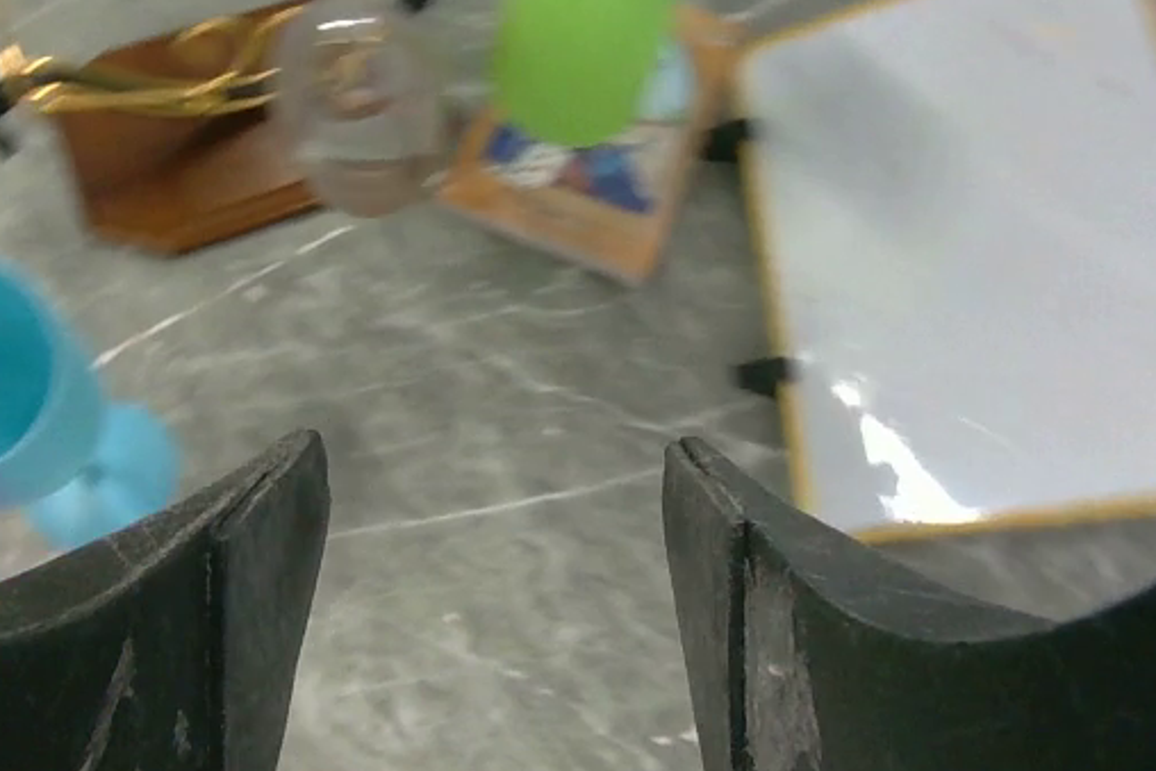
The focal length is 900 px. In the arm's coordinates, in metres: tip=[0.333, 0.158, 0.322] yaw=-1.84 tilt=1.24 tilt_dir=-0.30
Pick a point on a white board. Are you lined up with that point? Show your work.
White board: at (991, 203)
Going straight down, the gripper lands at: (455, 600)
Offset right in the picture ≈ 0.261 m
Offset up in the picture ≈ 0.190 m
Picture right, in the arm's axes = (cos(yaw), sin(yaw)) = (cos(-1.84), sin(-1.84)) = (-0.266, -0.964)
Picture up, in the arm's axes = (-sin(yaw), cos(yaw)) = (0.964, -0.266)
Move = offset right × picture right + offset up × picture up = 0.261 × (-0.266, -0.964) + 0.190 × (0.964, -0.266) = (0.114, -0.302) m
Target = tip + move = (0.333, 0.158) + (0.114, -0.302) = (0.447, -0.144) m
Length of the move = √(0.114² + (-0.302)²) = 0.323 m
Lined up (within 0.02 m)? 0.323 ≥ 0.02, so no
